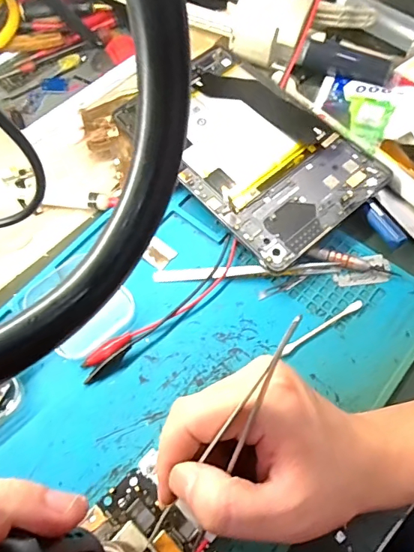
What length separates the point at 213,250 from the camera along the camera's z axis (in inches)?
13.26

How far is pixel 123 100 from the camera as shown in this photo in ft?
1.27

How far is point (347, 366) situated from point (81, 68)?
14.43 inches

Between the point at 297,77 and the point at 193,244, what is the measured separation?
19.2 cm

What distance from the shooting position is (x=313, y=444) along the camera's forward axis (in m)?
0.20

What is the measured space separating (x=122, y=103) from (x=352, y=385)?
0.978ft

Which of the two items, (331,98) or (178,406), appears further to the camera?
(331,98)

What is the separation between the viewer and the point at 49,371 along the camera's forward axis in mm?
300

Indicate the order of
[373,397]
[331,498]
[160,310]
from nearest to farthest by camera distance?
[331,498] < [373,397] < [160,310]

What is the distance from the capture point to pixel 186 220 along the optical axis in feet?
1.14

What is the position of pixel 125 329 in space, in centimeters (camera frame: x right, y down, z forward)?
(-5.8, 3.8, 31.2)

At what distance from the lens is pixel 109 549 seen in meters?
0.19

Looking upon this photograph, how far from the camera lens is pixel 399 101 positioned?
0.36m

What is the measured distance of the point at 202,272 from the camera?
1.070ft

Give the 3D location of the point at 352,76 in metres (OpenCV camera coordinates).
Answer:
(0.131, -0.179, 0.391)

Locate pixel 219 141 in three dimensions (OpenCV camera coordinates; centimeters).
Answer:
(1.0, -11.1, 36.0)

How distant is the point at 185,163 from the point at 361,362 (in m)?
0.20

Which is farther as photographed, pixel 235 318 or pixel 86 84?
pixel 86 84

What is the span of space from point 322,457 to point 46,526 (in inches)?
4.72

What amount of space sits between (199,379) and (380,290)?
5.75 inches

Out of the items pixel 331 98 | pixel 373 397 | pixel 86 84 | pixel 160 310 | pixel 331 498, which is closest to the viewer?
pixel 331 498

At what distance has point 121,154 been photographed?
1.203 feet

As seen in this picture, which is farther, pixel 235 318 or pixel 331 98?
pixel 331 98
